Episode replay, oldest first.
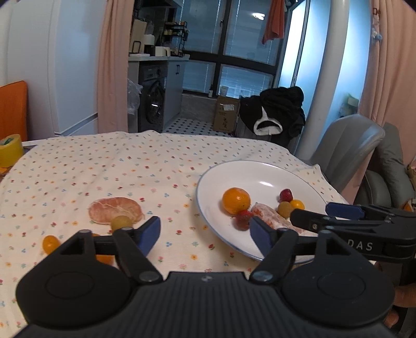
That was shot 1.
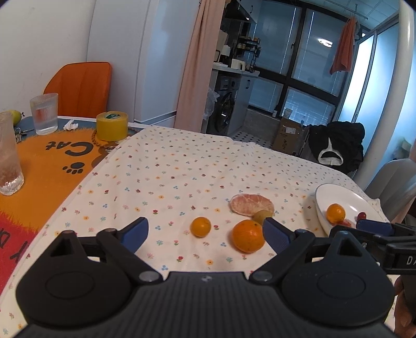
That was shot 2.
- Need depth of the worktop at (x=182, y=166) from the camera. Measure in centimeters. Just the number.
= 36.7
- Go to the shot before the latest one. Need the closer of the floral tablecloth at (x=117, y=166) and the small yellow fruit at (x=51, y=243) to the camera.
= small yellow fruit
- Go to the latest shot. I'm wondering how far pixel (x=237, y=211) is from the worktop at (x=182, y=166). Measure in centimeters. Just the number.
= 14.2
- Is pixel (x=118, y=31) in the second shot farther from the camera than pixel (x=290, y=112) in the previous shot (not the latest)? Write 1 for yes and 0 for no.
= 0
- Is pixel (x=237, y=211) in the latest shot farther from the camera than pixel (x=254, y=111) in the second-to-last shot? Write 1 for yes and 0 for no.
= 0
